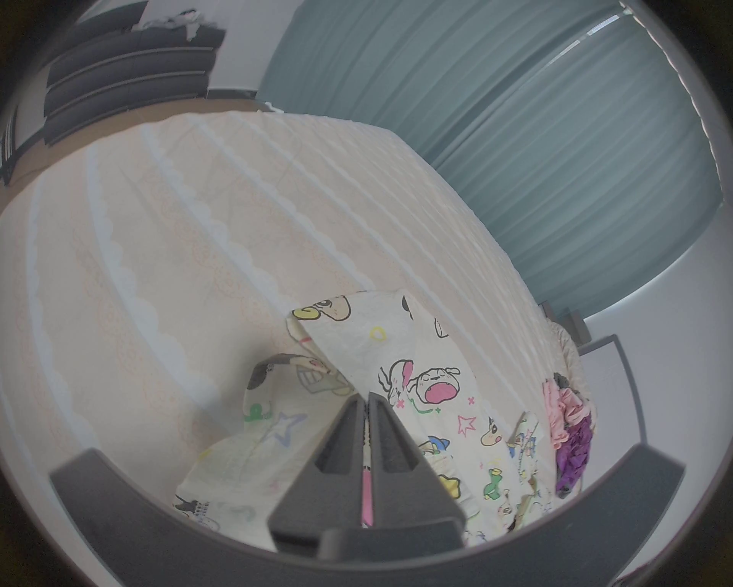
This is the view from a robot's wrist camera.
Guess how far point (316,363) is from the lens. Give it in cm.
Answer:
Its depth is about 12.3 cm.
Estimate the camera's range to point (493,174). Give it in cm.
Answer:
About 95.1 cm.
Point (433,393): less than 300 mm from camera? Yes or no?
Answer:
Yes.
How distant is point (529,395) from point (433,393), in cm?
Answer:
36.5 cm
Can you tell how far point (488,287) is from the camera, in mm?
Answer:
That's 419 mm.
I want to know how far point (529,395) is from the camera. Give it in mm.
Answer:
I'd say 325 mm.
